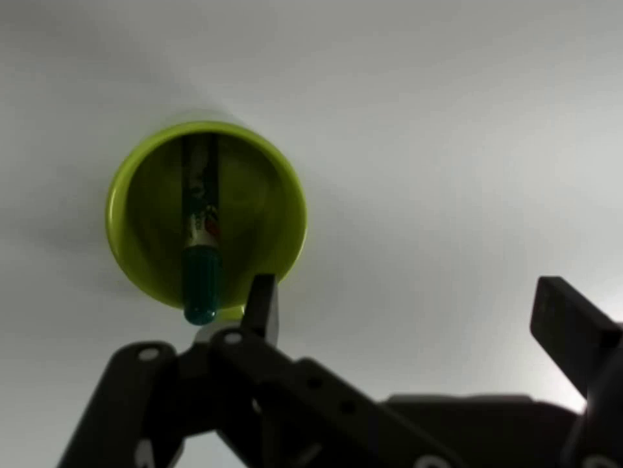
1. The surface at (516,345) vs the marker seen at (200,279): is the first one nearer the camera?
No.
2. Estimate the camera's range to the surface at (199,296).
20.9 centimeters.
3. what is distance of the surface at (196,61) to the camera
27.1 centimeters.
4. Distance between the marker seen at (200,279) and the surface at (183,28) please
14.5 centimeters.
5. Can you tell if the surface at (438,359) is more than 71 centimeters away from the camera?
No.
